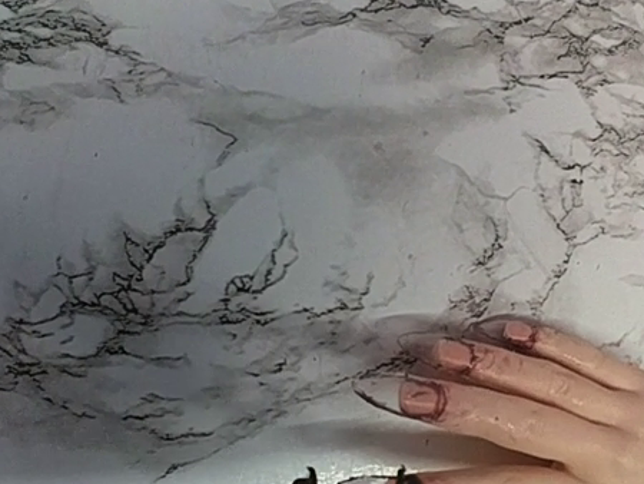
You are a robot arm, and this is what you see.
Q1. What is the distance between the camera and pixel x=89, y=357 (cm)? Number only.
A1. 14.1

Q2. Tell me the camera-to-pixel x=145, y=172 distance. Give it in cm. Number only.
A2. 15.0

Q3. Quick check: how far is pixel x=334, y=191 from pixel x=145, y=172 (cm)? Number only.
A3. 6.3

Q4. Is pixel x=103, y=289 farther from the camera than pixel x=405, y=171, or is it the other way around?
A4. pixel x=405, y=171

